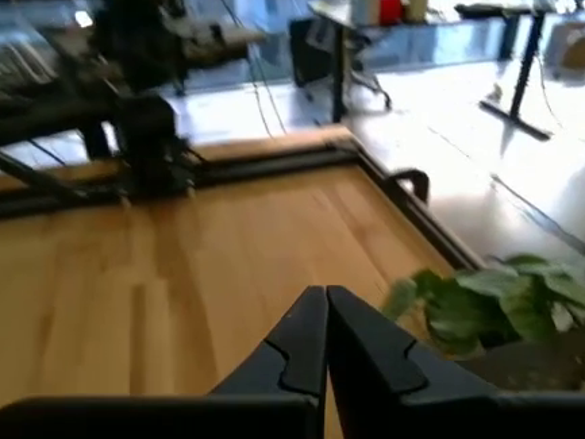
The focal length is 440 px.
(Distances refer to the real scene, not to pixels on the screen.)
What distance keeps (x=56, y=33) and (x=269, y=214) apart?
923mm

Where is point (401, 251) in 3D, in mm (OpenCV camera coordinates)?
(152, 45, 606)

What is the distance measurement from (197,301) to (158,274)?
0.08m

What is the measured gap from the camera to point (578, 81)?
4055 millimetres

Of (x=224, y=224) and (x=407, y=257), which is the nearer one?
(x=407, y=257)

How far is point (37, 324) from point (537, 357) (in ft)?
1.67

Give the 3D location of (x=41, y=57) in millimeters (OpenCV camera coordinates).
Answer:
(-662, -427, 1139)

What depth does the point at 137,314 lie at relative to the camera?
515 millimetres

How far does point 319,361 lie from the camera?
0.07 metres

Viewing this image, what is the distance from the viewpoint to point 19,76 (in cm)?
101.4

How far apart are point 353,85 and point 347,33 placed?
4.116 feet

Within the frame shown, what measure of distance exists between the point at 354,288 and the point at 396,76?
13.110 feet

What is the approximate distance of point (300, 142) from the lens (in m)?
0.88

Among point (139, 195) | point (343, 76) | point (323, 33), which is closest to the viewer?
point (139, 195)

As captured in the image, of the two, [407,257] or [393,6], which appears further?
[393,6]

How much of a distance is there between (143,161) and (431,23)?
2.20m

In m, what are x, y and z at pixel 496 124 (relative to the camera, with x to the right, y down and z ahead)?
(1.519, -0.705, 3.257)

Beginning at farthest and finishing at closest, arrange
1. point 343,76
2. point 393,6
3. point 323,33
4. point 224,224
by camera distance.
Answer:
point 323,33, point 343,76, point 393,6, point 224,224

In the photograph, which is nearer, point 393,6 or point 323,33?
point 393,6

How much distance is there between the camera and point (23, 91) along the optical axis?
0.96 meters

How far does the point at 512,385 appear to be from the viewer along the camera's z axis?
10.62 inches

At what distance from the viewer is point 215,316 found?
50.8cm

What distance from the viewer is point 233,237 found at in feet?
2.11
